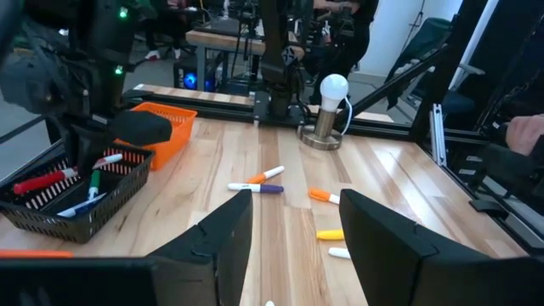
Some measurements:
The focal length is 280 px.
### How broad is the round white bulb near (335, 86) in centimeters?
Looks like 5.3 centimetres.

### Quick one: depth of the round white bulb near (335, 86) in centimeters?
I'd estimate 55.6 centimetres.

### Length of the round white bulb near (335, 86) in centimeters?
Around 7.7 centimetres long.

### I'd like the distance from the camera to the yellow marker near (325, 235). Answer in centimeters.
Depth: 37.1 centimetres.

